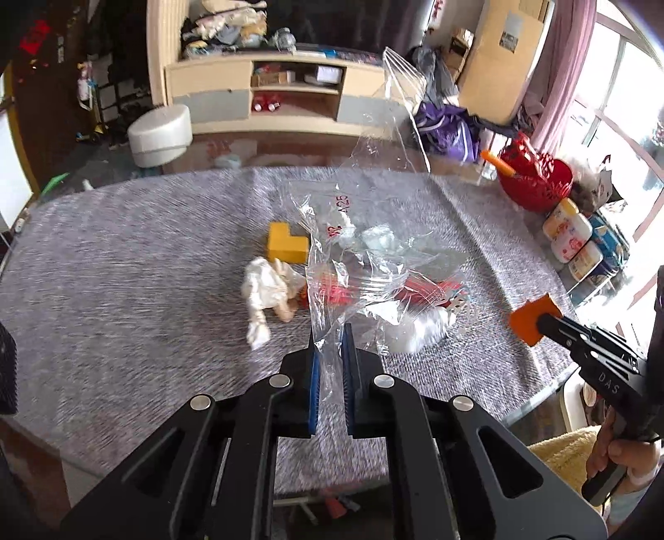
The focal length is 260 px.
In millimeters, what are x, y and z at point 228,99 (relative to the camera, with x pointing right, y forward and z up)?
(-578, 1098, 926)

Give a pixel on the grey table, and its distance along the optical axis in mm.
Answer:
[125, 258], 227 mm

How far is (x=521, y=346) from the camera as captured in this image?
0.773 feet

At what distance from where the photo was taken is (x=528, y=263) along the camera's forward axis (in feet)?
1.123

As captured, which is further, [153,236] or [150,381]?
[153,236]

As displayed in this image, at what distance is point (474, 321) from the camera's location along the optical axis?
255 millimetres

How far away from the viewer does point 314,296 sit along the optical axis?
0.483 feet

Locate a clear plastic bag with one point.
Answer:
[365,233]

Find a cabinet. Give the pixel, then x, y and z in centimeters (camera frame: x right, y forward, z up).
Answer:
(282, 94), at (-31.3, 131.1, 108.1)

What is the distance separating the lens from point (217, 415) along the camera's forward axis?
0.062m

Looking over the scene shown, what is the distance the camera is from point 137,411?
0.464 feet

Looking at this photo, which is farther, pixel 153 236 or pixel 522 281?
pixel 522 281

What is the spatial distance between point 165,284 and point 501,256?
17.73 inches

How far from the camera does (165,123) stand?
2.646ft

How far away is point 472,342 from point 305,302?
18.2cm

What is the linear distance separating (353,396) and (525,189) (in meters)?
0.577

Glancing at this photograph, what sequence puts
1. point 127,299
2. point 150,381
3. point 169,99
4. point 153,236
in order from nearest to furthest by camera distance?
1. point 150,381
2. point 127,299
3. point 153,236
4. point 169,99

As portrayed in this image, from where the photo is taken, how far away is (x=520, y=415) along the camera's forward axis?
189 mm

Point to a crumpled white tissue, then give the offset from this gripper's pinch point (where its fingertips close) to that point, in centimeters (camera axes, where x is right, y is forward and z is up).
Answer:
[268,287], offset (-5.5, 8.2, 1.8)

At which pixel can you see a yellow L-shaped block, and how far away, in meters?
[286,247], 0.251 meters

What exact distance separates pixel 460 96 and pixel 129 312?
6.795ft

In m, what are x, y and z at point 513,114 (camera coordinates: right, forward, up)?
(1.313, 1.254, 1.109)
